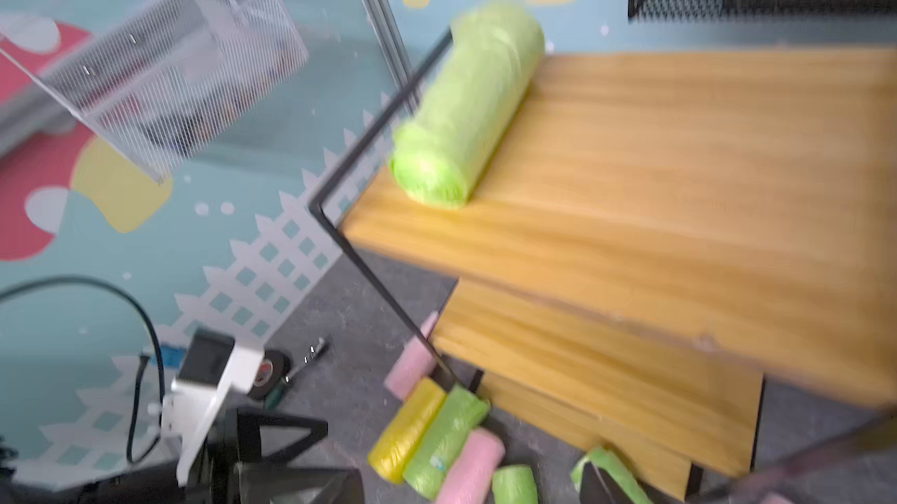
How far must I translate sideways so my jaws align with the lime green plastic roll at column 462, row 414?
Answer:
Roughly 0.4 inches to the left for the lime green plastic roll at column 462, row 414.
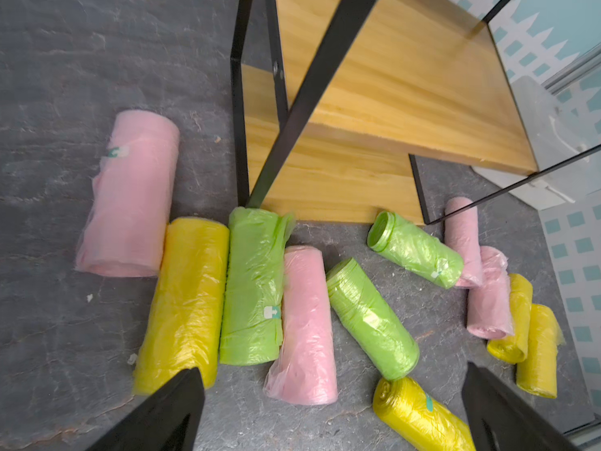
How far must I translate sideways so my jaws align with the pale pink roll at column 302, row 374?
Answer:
Roughly 0.9 inches to the left for the pale pink roll at column 302, row 374.
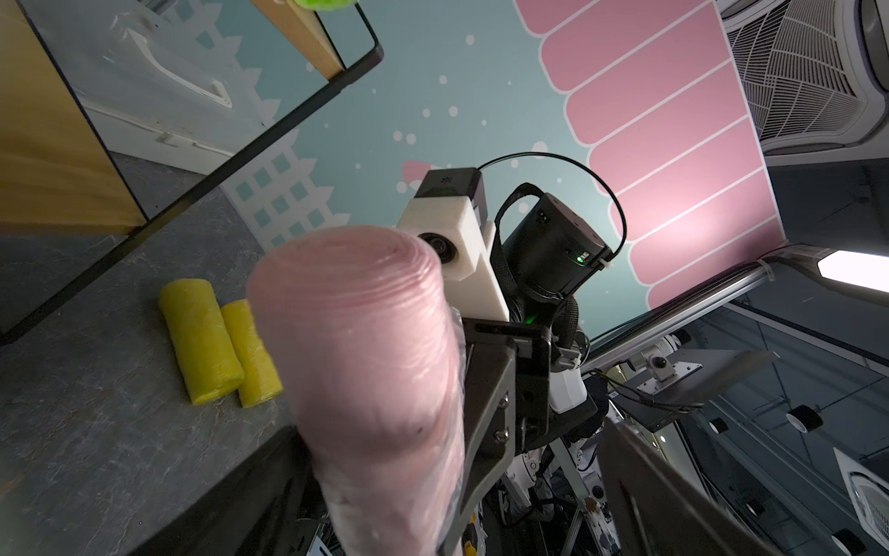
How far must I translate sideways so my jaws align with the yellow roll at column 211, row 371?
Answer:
Roughly 10.1 inches to the left for the yellow roll at column 211, row 371.
